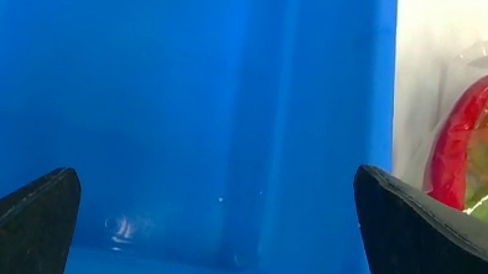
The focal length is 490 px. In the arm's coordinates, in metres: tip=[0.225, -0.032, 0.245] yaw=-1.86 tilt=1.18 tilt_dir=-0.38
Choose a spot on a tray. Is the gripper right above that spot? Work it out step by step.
Tray: pixel (182, 42)
Where the gripper would land: (147, 231)
Offset right in the picture: about 0.023 m
Offset up in the picture: about 0.155 m
Picture right, in the arm's axes = (cos(yaw), sin(yaw)) = (cos(-1.86), sin(-1.86)) = (-0.285, -0.958)
Picture up, in the arm's axes = (-sin(yaw), cos(yaw)) = (0.958, -0.285)
Move = offset right * picture right + offset up * picture up = 0.023 * (-0.285, -0.958) + 0.155 * (0.958, -0.285) = (0.142, -0.066) m
New position = tip + move = (0.225, -0.032) + (0.142, -0.066) = (0.367, -0.098) m
Distance to move = sqrt(0.142^2 + (-0.066)^2) = 0.157 m
Lined up (within 0.02 m)? 0.157 >= 0.02, so no
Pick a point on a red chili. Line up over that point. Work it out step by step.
Red chili: pixel (466, 130)
Where the gripper would land: (147, 231)
Offset right in the picture: about 0.239 m
Offset up in the picture: about 0.076 m
Picture right, in the arm's axes = (cos(yaw), sin(yaw)) = (cos(-1.86), sin(-1.86)) = (-0.285, -0.958)
Picture up, in the arm's axes = (-sin(yaw), cos(yaw)) = (0.958, -0.285)
Move = offset right * picture right + offset up * picture up = 0.239 * (-0.285, -0.958) + 0.076 * (0.958, -0.285) = (0.005, -0.251) m
New position = tip + move = (0.225, -0.032) + (0.005, -0.251) = (0.230, -0.283) m
Distance to move = sqrt(0.005^2 + (-0.251)^2) = 0.251 m
Lined up already (within 0.02 m)? 0.251 >= 0.02, so no
